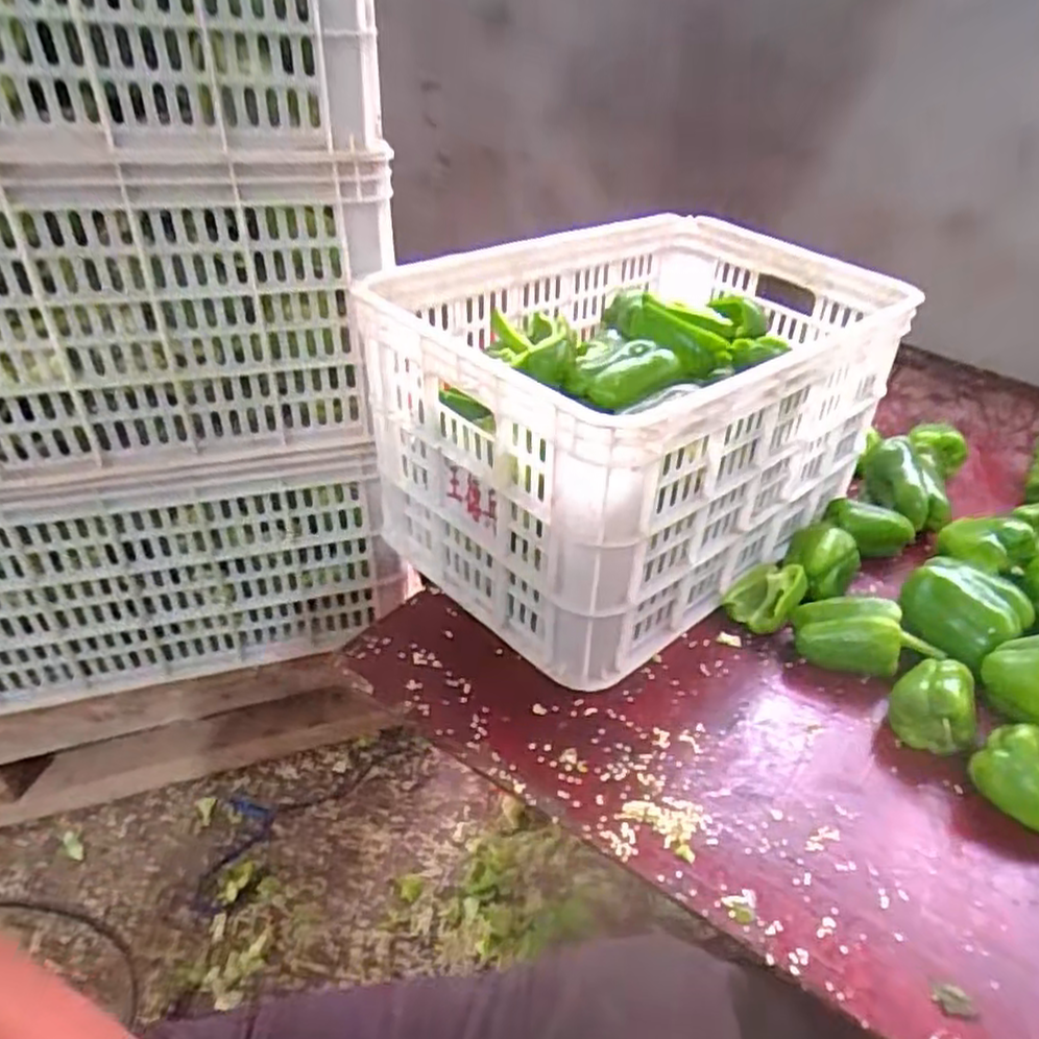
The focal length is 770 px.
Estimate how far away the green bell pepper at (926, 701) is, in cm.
69.7
